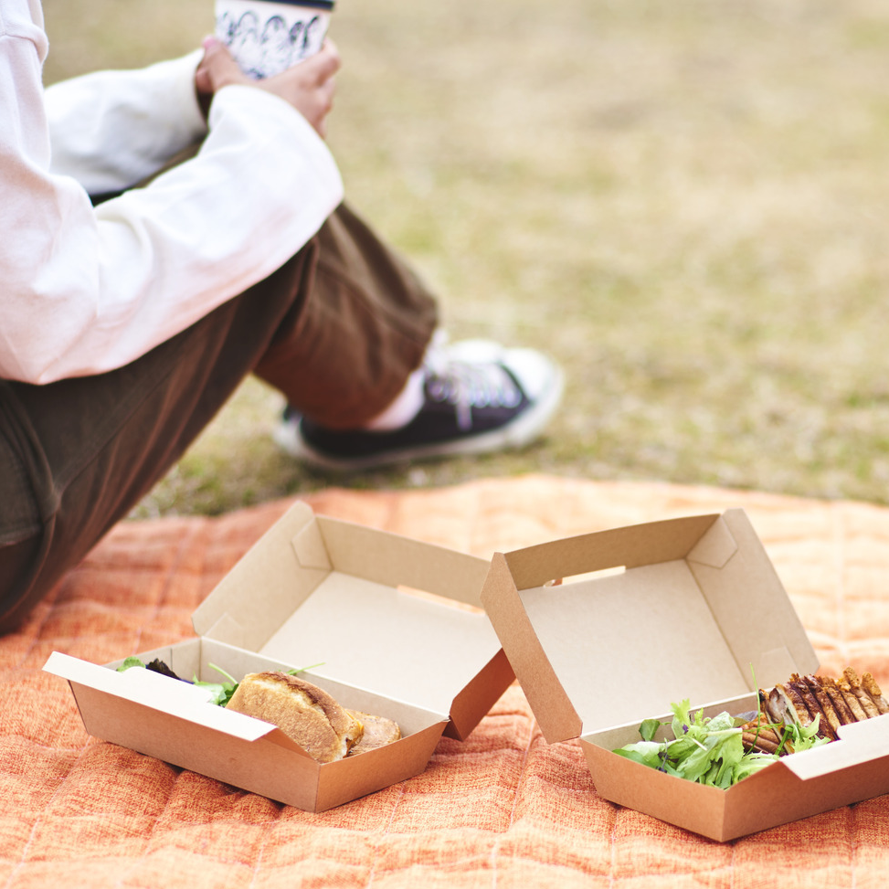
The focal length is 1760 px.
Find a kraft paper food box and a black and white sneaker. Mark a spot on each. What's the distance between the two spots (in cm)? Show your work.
Kraft paper food box: at (682, 653), depth ≈ 117.2 cm
Black and white sneaker: at (447, 415), depth ≈ 166.9 cm
Offset across the image ≈ 27.8 cm
Depth offset = 166.9 - 117.2 = 49.7 cm
Total distance = √(offset across the image² + depth offset²) = √(27.8² + 49.7²) = 56.9 cm
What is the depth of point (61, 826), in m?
1.020
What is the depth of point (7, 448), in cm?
117.1
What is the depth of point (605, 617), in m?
1.165
